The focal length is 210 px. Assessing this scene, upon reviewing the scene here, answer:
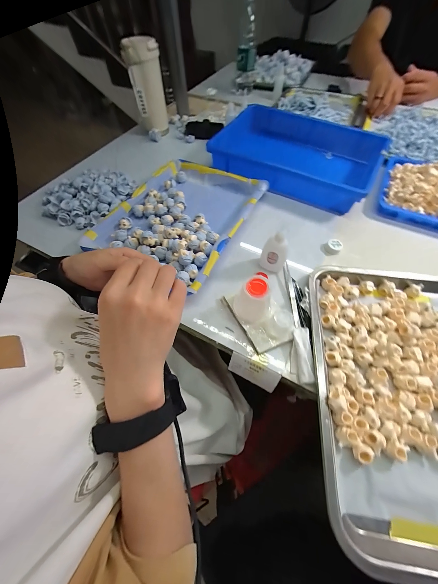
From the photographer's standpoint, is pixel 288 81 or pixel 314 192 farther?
pixel 288 81

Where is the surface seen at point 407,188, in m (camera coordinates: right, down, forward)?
(0.388, -0.212, 0.431)

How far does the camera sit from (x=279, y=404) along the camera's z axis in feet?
1.510

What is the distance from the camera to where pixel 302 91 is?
0.766 meters

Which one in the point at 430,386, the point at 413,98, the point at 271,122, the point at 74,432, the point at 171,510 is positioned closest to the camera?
the point at 74,432

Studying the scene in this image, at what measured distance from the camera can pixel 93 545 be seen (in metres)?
0.157

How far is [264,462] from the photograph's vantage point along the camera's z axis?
17.02 inches

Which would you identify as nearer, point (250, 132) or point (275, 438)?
point (275, 438)

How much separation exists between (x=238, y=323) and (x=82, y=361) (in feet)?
0.675

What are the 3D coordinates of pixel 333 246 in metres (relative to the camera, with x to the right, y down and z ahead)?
(0.216, -0.086, 0.396)

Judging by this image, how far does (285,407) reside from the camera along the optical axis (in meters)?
0.456

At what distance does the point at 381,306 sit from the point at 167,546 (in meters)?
0.380

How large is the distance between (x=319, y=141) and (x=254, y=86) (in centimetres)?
39.9

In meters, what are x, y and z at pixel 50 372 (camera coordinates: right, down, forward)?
(-0.133, 0.064, 0.166)

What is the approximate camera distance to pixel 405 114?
2.166 ft

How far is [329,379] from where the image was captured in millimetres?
281

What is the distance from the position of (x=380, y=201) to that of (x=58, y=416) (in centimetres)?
61.5

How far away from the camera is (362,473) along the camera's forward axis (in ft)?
0.784

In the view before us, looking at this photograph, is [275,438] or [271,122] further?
[271,122]

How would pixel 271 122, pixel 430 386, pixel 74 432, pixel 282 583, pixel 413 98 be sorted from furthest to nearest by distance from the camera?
pixel 413 98, pixel 271 122, pixel 282 583, pixel 430 386, pixel 74 432

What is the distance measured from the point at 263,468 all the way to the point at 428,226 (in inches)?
23.47

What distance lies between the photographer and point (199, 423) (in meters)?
0.342

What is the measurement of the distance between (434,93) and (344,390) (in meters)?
1.083
